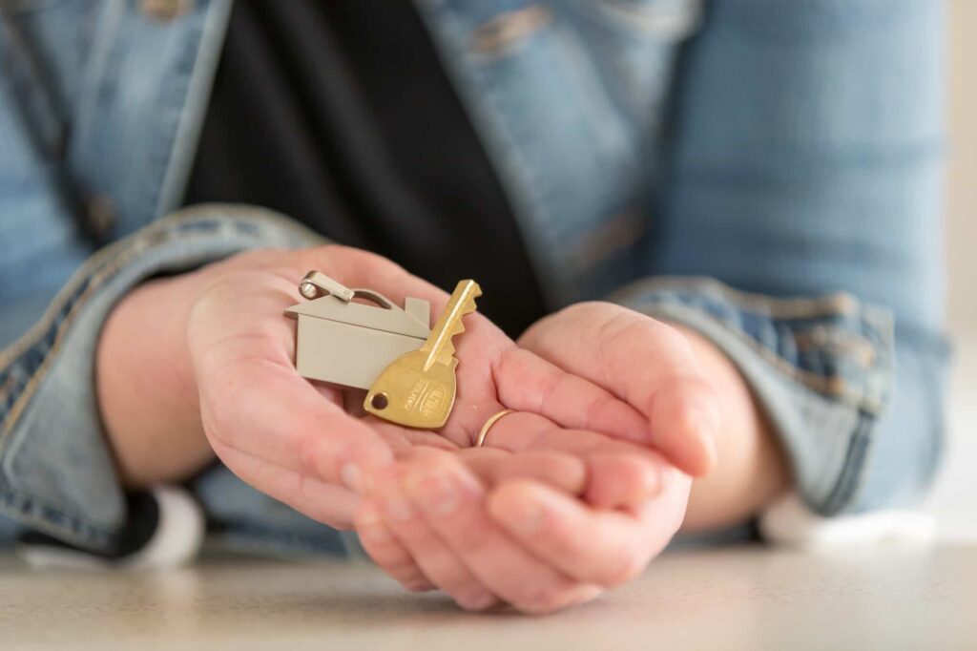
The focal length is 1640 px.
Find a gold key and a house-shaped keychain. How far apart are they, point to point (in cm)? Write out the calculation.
Gold key: pixel (424, 370), depth ≈ 51.3 cm
House-shaped keychain: pixel (353, 331), depth ≈ 52.2 cm
Difference in the image plane ≈ 2.6 cm
Depth difference = 52.2 - 51.3 = 0.9 cm
Total distance = √(difference in the image plane² + depth difference²) = √(2.6² + 0.9²) = 2.8 cm
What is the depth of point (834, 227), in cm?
75.4
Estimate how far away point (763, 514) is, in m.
0.69
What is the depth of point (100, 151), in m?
0.74
